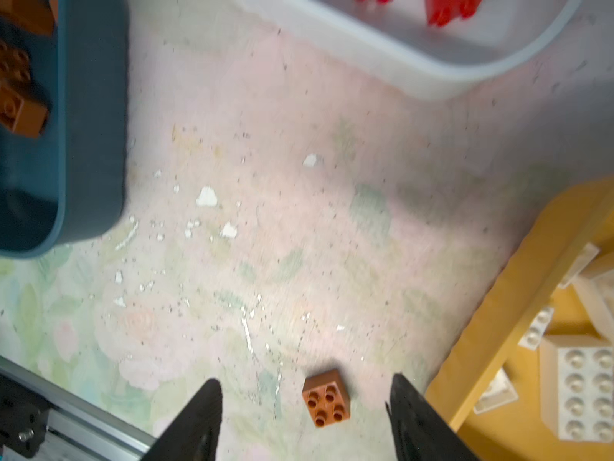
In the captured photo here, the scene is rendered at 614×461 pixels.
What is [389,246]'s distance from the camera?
0.214 m

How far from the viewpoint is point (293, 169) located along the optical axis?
0.223 m

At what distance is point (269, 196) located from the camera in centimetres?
22.7

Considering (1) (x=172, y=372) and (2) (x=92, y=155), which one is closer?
(2) (x=92, y=155)

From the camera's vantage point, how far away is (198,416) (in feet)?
0.234

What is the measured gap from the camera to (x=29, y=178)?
266 millimetres

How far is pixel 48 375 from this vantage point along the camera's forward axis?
0.284 m

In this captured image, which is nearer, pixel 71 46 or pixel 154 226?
pixel 71 46

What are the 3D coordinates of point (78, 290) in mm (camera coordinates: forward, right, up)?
(269, -245, -60)

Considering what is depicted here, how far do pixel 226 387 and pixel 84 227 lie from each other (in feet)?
0.600

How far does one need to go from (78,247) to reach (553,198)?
0.426 m

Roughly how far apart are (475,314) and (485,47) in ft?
0.595

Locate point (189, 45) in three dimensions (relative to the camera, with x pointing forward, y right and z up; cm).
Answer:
(23.1, -10.4, 15.1)

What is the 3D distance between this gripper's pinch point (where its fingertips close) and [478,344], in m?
0.139

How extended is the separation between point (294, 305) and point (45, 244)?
198mm

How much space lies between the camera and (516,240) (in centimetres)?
19.9

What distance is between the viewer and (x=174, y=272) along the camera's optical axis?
248mm

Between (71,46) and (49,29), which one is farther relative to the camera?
(49,29)

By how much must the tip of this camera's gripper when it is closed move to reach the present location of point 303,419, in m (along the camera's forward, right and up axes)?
(0.143, 0.000, -0.111)

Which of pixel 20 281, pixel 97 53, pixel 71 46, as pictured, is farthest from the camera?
pixel 20 281

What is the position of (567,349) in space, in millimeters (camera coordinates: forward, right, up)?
(178, 178, -76)

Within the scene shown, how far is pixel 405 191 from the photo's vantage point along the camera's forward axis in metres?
0.209

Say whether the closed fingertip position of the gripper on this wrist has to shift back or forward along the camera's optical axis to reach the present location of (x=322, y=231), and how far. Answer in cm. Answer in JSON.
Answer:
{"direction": "forward", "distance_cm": 12.9}

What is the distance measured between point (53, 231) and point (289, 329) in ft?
0.645

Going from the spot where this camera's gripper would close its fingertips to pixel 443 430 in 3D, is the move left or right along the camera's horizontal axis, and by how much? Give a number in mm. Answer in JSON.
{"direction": "right", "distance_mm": 39}

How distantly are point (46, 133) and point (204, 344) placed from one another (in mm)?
255

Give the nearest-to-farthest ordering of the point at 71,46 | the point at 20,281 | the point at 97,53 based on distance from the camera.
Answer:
1. the point at 71,46
2. the point at 97,53
3. the point at 20,281
